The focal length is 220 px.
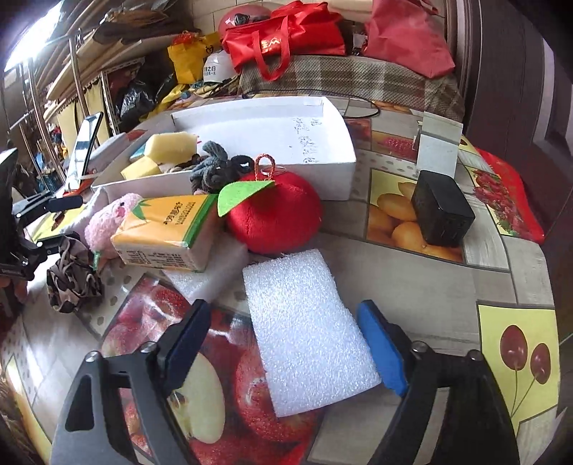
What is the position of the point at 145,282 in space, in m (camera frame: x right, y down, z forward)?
(-0.111, 0.033, 0.150)

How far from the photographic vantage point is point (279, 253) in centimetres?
15.2

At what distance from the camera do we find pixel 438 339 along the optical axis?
0.106 metres

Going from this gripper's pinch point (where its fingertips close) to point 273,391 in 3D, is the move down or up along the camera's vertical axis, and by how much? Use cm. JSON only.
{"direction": "down", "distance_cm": 3.1}

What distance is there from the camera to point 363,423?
0.081m

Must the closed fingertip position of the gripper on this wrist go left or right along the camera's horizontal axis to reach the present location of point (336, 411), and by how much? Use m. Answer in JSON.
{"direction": "right", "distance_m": 0.027}

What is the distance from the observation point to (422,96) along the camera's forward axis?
415mm

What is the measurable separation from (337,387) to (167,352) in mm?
73

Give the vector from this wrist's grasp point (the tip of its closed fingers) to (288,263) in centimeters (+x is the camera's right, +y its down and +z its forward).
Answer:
(0.2, -2.3, 0.4)

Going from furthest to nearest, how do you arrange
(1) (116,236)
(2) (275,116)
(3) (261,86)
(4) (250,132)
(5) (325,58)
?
(3) (261,86)
(5) (325,58)
(2) (275,116)
(4) (250,132)
(1) (116,236)

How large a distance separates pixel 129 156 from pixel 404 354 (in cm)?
37.6

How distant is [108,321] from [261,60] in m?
0.745

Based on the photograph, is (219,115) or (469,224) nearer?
(469,224)

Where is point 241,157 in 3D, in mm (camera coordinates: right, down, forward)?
(-32, -64, 156)

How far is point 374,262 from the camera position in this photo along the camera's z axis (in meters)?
0.152

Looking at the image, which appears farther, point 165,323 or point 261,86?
point 261,86

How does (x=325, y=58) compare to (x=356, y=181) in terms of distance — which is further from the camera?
(x=325, y=58)

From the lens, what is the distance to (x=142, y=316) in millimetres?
130

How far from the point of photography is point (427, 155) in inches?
8.52

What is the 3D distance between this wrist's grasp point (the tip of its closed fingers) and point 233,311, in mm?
34

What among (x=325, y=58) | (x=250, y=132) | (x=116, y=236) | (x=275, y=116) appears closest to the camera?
(x=116, y=236)

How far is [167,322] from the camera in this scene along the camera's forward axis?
0.128 metres

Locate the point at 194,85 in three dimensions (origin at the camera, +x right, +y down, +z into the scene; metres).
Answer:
(-0.404, -0.708, 0.751)

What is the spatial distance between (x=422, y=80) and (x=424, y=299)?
0.610 m

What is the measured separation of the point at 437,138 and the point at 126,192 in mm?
370

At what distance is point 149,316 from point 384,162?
297mm

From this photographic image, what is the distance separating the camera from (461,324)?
0.108 metres
